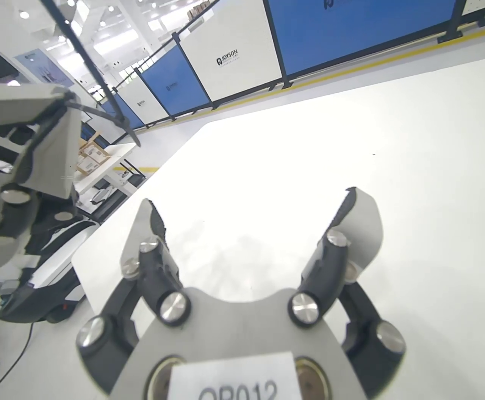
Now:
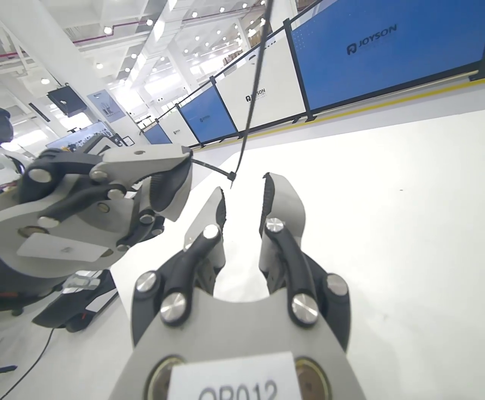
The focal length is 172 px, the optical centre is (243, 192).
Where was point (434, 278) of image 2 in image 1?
[404, 242]
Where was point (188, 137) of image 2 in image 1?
[155, 109]
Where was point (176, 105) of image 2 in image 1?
[136, 70]
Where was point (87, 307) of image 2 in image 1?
[66, 298]
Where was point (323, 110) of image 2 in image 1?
[300, 75]
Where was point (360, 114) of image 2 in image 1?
[336, 79]
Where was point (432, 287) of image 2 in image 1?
[403, 251]
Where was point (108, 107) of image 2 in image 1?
[48, 72]
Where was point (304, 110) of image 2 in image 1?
[280, 75]
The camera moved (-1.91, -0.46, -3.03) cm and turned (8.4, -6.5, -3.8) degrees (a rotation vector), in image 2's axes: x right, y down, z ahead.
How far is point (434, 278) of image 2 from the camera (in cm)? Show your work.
Match in image 1: (404, 242)
Lens distortion: small
With the camera's turn undone = (404, 242) rotated by (-8.4, 6.5, 3.8) degrees = (453, 293)
Parallax in x = 453 − 434 = 19 px
Pixels from centre = 453 − 243 = 210 px
Depth = (focal length × move right − pixels from centre × move ahead) / parallax = (172 × (-1.91) − 210 × (-3.03)) / 19 = (-328.52 − (-636.3)) / 19 = 307.78 / 19 = 16.2 cm
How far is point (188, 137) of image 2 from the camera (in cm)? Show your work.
Match in image 1: (155, 109)
Lens distortion: small
With the camera's turn undone = (155, 109) rotated by (-8.4, 6.5, 3.8) degrees = (187, 137)
Parallax in x = 187 − 188 = -1 px, too small to triangulate
Estimated depth ≈ 393.6 cm
